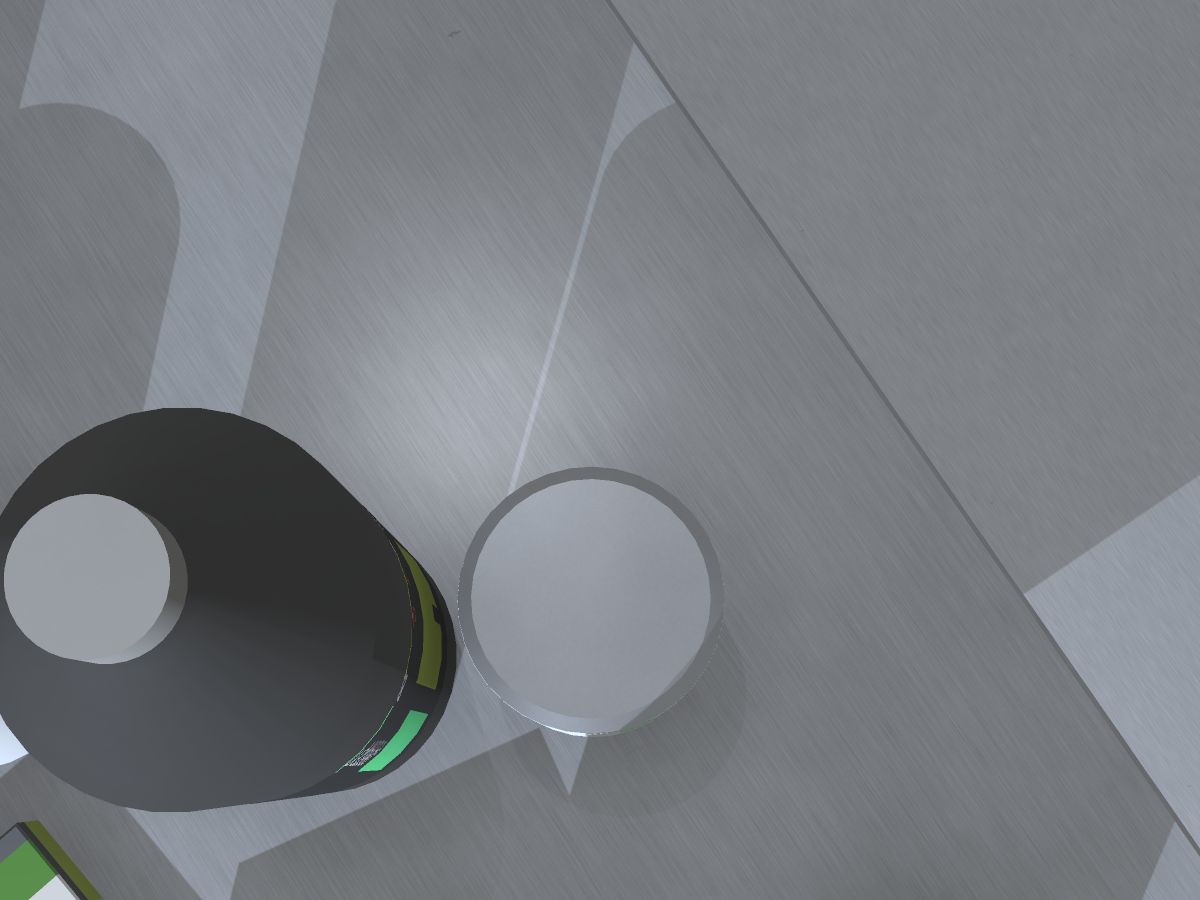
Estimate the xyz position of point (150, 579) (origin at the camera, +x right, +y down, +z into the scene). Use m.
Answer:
(-0.081, 0.023, 0.378)

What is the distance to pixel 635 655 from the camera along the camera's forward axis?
0.576 m

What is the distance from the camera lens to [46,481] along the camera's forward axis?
0.444 metres

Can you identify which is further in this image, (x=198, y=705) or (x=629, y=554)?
(x=629, y=554)

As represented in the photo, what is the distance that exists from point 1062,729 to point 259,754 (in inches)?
12.94

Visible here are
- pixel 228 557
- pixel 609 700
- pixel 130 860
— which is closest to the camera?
pixel 228 557

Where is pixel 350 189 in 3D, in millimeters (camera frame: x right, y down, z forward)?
(-84, -88, 709)

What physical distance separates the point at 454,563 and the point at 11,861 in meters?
0.167

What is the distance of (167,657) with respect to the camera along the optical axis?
0.402 m

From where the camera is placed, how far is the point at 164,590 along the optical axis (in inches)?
14.87

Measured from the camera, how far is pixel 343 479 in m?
0.694

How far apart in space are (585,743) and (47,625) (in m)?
0.325

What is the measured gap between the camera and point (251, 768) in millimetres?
442

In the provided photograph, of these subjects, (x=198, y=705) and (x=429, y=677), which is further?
(x=429, y=677)

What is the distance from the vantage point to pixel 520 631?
577mm

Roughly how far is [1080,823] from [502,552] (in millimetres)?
226

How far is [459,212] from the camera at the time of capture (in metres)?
0.707
